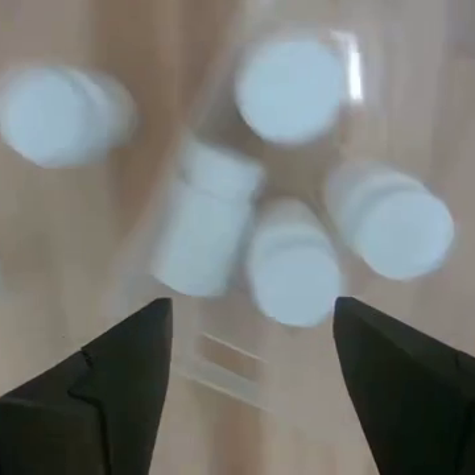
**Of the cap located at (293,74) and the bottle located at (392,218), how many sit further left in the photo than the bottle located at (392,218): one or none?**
one

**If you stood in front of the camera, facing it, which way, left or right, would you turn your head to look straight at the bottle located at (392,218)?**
left

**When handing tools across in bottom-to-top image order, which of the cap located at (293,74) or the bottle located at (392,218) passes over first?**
the bottle

